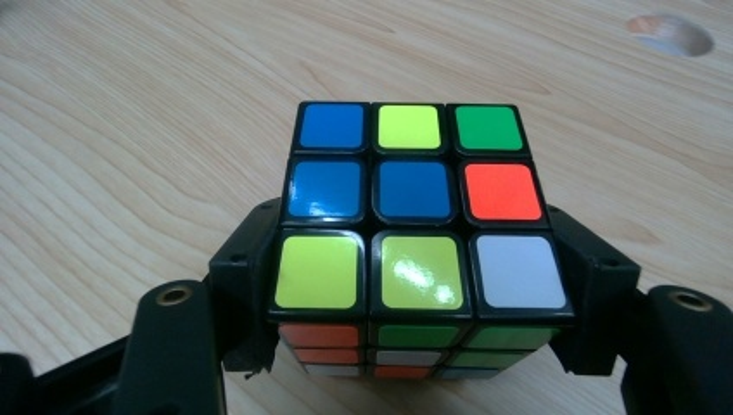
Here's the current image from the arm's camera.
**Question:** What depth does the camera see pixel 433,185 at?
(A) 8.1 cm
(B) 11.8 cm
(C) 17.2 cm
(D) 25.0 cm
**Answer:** A

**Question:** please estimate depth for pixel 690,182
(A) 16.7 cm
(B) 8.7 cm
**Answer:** A

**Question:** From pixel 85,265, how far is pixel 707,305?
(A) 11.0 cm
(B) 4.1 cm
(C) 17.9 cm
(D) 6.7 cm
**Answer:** C

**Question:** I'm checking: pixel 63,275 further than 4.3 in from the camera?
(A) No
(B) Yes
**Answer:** B

